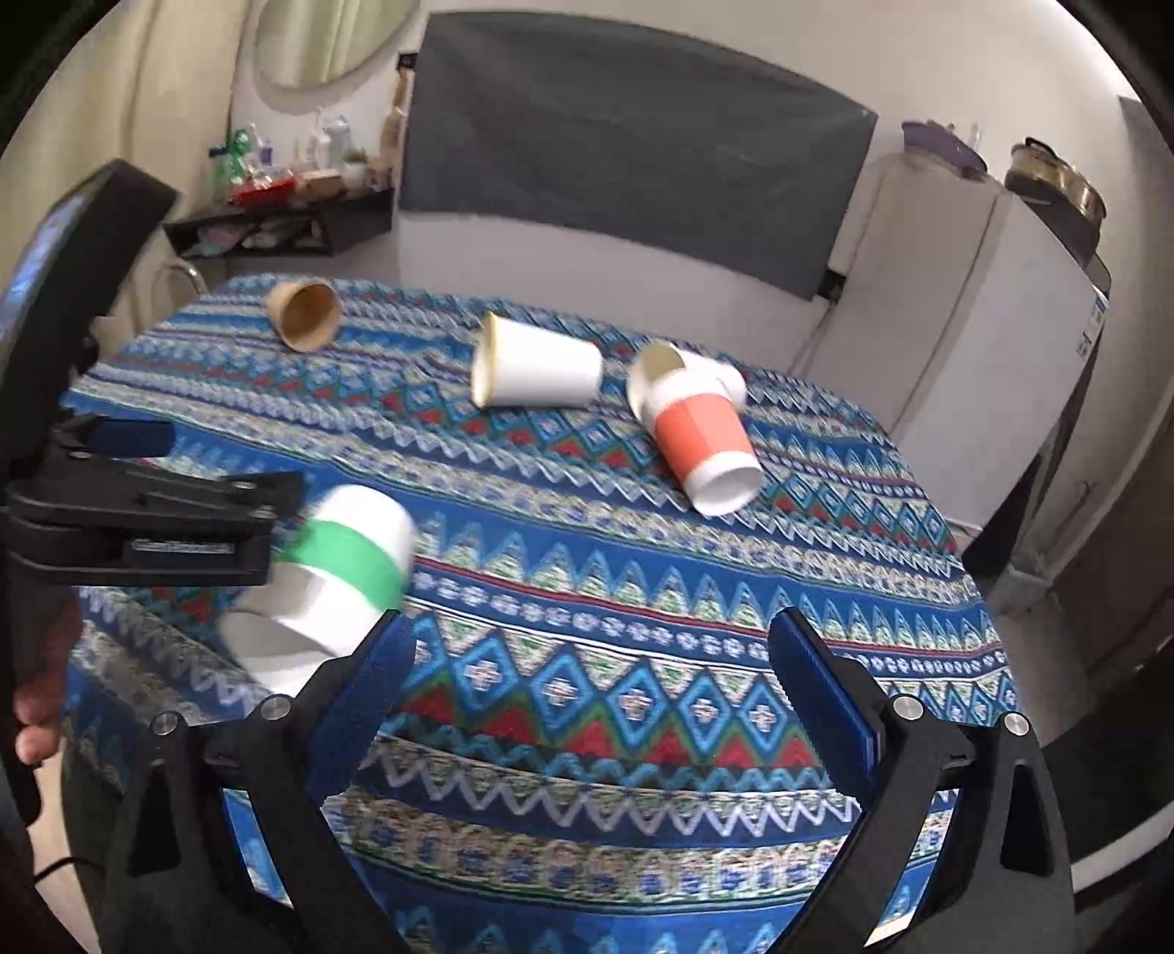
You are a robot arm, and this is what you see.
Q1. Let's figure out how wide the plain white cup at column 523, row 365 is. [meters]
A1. 0.062 meters

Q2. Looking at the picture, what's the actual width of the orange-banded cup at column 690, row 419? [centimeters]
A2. 6.0 centimeters

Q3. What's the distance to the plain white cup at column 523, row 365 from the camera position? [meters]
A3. 0.323 meters

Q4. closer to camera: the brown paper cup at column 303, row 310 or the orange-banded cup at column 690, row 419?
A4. The orange-banded cup

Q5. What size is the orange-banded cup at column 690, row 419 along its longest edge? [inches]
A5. 4.4 inches

